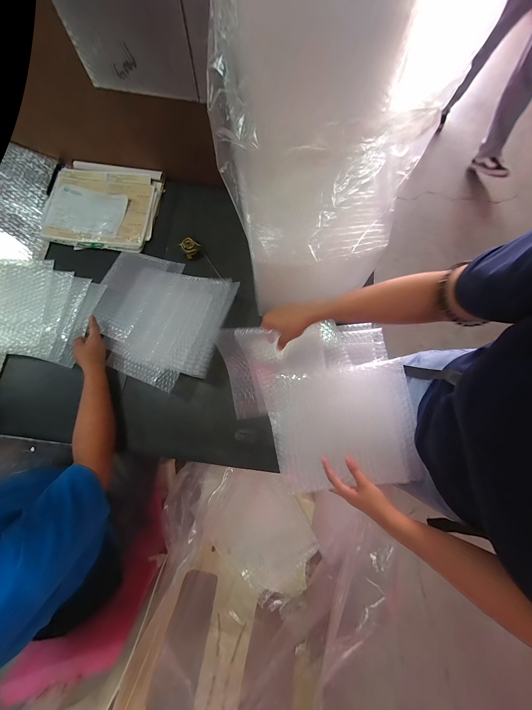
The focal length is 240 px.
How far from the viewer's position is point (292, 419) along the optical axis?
1.635ft

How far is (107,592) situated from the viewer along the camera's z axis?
1.910 feet

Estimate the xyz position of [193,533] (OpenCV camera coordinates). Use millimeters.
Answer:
(-175, 428, 564)

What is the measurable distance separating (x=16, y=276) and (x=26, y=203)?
0.261m

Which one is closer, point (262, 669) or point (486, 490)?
point (486, 490)

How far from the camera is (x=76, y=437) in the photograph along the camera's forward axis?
1.746 feet

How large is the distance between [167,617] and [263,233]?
92.3 cm

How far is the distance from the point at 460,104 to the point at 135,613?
125.66 inches

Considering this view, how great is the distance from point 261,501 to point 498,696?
1519 millimetres

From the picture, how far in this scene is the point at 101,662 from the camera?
1.666 feet

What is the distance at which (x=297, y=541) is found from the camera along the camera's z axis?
0.730 metres

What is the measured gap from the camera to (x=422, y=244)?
63.11 inches

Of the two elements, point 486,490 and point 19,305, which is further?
point 19,305

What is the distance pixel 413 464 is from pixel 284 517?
0.449 meters

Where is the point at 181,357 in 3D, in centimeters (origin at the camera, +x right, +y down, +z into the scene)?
(-20.1, 0.7, 55.5)

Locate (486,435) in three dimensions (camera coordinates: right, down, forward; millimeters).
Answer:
(250, 91, 266)

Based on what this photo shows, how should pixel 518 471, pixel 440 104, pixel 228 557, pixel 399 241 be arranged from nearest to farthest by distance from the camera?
pixel 518 471, pixel 440 104, pixel 228 557, pixel 399 241

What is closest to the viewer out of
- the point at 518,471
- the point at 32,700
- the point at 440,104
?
the point at 518,471

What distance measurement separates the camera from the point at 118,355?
1.964ft

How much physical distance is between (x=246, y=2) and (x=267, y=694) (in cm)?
125.6

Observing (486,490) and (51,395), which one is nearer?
(486,490)

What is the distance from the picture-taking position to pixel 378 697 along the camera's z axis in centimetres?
104.1

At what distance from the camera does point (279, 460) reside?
49.7 centimetres
